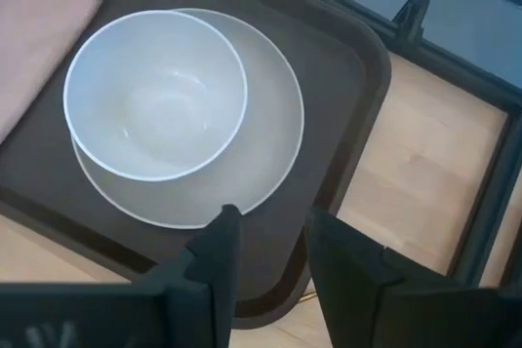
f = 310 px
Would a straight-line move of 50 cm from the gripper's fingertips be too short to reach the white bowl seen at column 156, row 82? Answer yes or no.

No

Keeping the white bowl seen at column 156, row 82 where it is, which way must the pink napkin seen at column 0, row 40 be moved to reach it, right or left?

Right

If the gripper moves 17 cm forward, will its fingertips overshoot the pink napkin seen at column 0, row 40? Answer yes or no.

No

